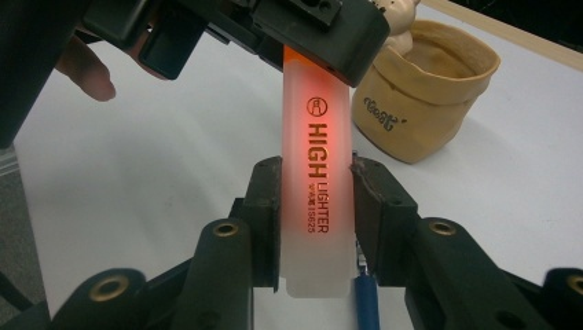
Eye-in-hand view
Depth order question: does pixel 560,182 come after the orange highlighter at pixel 312,165 going away from the camera? Yes or no? yes
Depth order question: does pixel 244,44 come after pixel 96,208 going away from the camera? Yes or no? no
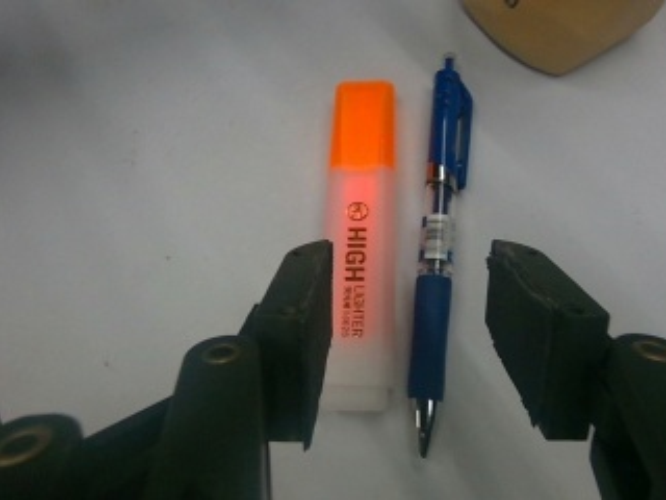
Depth order question: does the orange highlighter at pixel 359,271 come after pixel 294,144 going away from the camera? Yes or no? no
Depth order question: does the blue pen at pixel 438,251 come after pixel 562,348 going away from the camera? Yes or no? yes
